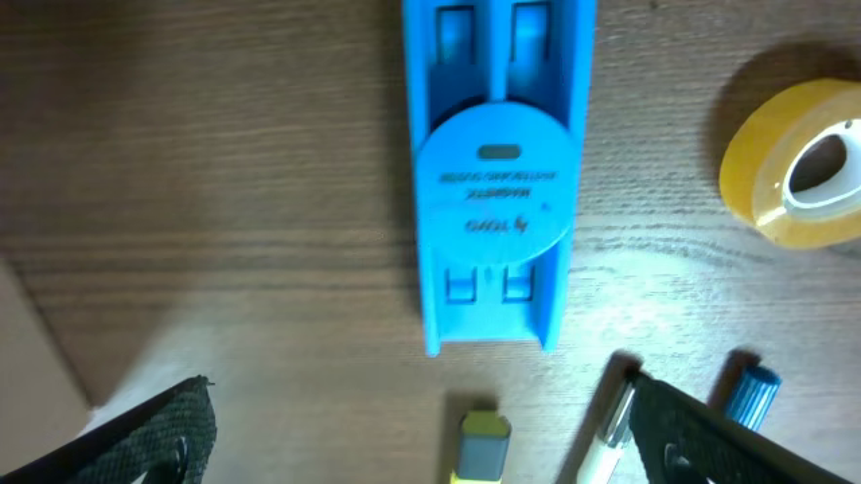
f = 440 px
Query: Relative to the gripper's current aim, how far over and up or down is the blue plastic case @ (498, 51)? Tell me briefly.
Result: You'd go 20 millimeters right and 69 millimeters up.
Query: What is the distance that the fingertips are from the yellow tape roll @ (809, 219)? Tell me briefly.
Result: approx 149 millimeters
Query: would 100 millimeters of forward travel leave the gripper short of the blue plastic case
Result: nope
